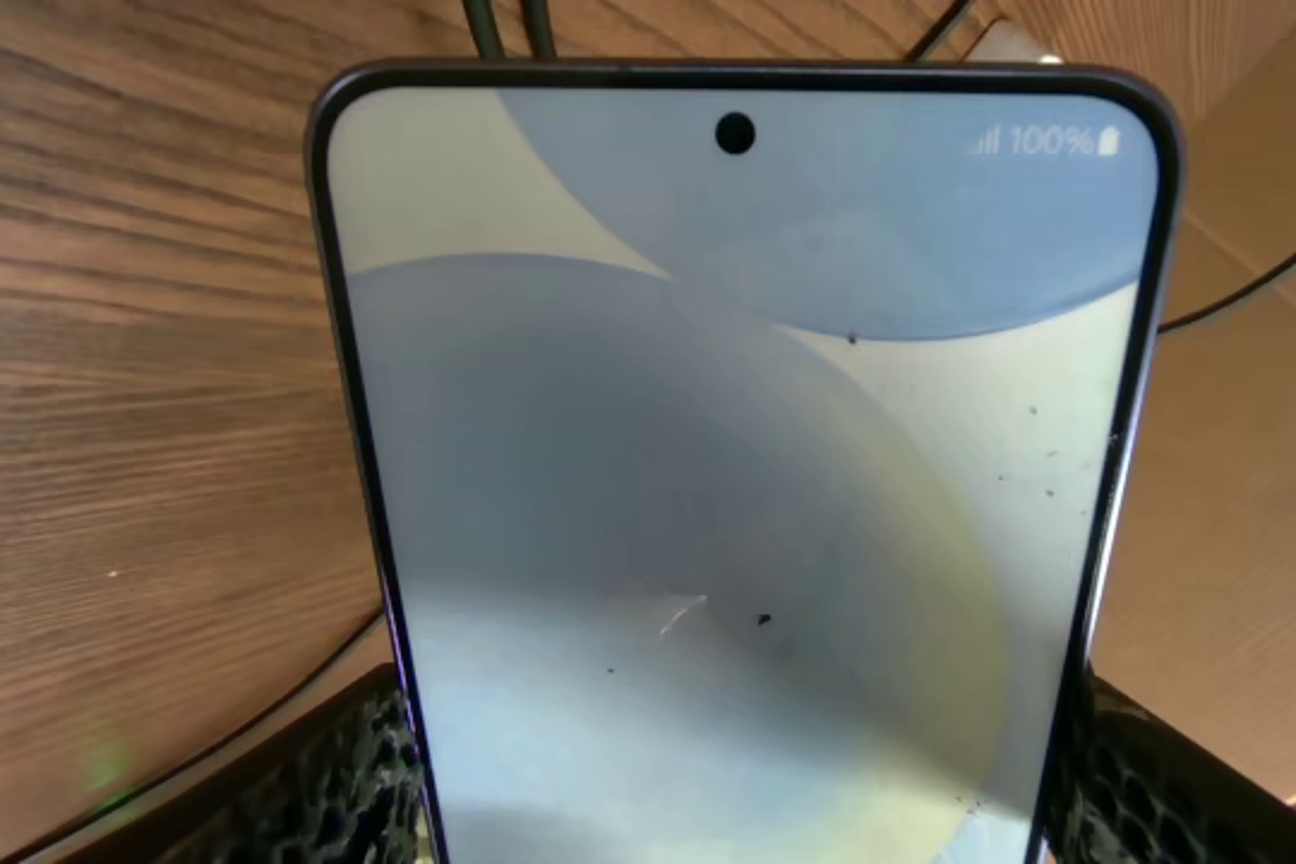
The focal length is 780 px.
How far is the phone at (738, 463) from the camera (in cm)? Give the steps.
Actual size ≈ 7.2 cm
Opposite edges: (357, 460), (1123, 467)
Size in the image = sqrt((1123 - 357)^2 + (467 - 460)^2) = 766 px
Depth = focal length * actual size / size in the image = 780 * 7.2 / 766 = 7.3 cm
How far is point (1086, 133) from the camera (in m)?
0.062
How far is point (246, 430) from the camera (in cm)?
19.8
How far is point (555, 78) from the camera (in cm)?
6.2
